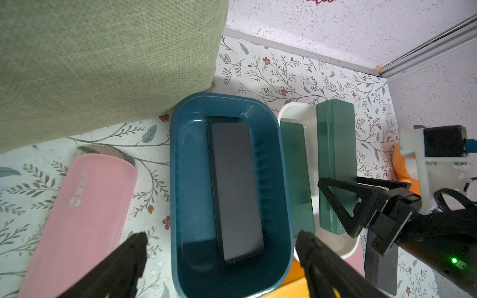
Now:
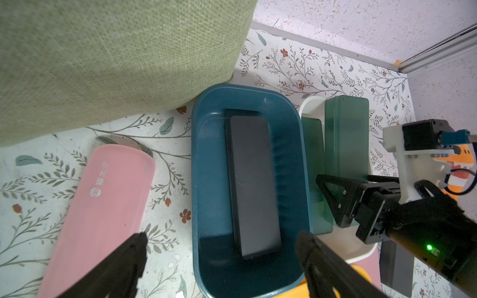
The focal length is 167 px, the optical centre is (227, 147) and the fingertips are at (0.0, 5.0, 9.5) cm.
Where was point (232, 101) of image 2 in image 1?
[214, 108]
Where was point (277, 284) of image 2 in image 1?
[258, 287]
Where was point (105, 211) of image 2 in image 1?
[85, 220]
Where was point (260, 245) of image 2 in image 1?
[243, 248]
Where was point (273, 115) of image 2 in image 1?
[255, 121]
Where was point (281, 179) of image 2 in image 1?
[263, 183]
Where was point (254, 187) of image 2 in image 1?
[236, 192]
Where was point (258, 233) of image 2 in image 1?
[241, 236]
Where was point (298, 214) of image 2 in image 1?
[280, 217]
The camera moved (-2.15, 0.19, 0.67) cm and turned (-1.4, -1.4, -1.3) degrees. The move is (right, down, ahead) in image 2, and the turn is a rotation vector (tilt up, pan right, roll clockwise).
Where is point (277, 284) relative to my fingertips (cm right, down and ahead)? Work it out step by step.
In image 1: (258, 287)
Lens distortion: small
Corrected for the turn = (258, 287) rotated by (1.4, 1.4, 1.3) degrees = (258, 281)
Parallax in x = 258 - 277 = -19 px
Pixels from centre = 258 - 227 = 31 px
Depth = (focal length · move right - pixels from centre · move ahead) / parallax = (167 · (-2.15) - 31 · 0.67) / (-19) = (-359.05 - 20.77) / (-19) = -379.82 / (-19) = 20.0 cm
Right of the camera ≈ 6.2 cm
Down from the camera ≈ 15.4 cm
From the fingertips = (right, down, depth) - fingertips = (6.2, 15.4, 20.0) - (0.0, 5.0, 9.5) = (6.2, 10.4, 10.5) cm
Between the fingers? no
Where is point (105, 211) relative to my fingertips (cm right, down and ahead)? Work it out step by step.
In image 1: (85, 220)
Lens distortion: small, but non-square pixels can throw off triangulation
Depth by eye ≈ 20.1 cm
Right of the camera ≈ -14.5 cm
Down from the camera ≈ 7.2 cm
From the fingertips = (right, down, depth) - fingertips = (-14.5, 7.2, 20.1) - (0.0, 5.0, 9.5) = (-14.5, 2.2, 10.6) cm
Between the fingers? no
